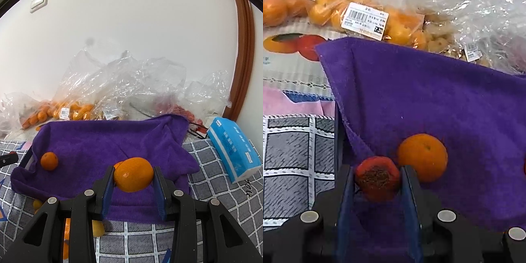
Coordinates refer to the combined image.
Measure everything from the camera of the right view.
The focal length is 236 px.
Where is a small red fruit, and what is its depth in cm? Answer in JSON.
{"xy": [377, 178], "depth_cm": 11.2}
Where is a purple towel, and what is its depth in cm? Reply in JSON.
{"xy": [457, 110], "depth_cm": 26.0}
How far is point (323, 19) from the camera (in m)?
0.29
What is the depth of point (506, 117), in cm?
28.0
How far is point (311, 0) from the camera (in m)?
0.28
